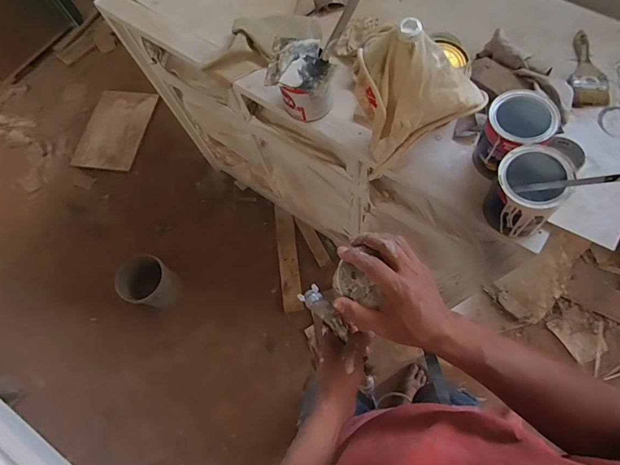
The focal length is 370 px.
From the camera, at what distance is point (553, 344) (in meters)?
1.359

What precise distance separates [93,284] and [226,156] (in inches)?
32.35

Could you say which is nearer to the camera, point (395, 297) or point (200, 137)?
point (395, 297)

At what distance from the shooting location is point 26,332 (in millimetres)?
1647

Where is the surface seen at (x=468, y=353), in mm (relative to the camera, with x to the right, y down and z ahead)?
(173, 132, 389)

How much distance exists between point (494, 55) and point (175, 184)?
58.70 inches

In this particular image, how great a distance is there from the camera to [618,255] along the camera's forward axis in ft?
4.651

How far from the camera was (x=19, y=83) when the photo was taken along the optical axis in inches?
85.78

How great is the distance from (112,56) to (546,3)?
2.190m

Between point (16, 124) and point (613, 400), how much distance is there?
262.4 centimetres

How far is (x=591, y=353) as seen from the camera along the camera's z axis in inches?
52.09

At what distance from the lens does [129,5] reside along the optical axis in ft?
3.218

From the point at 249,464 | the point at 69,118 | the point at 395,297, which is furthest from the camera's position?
the point at 69,118

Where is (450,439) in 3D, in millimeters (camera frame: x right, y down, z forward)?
(155, 227, 393)

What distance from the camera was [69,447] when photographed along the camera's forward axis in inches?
55.26

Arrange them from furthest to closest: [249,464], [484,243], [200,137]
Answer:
[200,137], [249,464], [484,243]

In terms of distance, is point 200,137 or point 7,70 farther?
point 7,70

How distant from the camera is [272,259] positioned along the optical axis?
1.604 metres

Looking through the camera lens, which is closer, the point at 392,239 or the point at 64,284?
the point at 392,239

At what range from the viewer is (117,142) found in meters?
1.931

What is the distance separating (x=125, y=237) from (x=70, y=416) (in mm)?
748

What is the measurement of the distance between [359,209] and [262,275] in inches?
26.33

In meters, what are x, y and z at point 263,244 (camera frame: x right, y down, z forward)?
(-0.201, 0.054, 1.639)
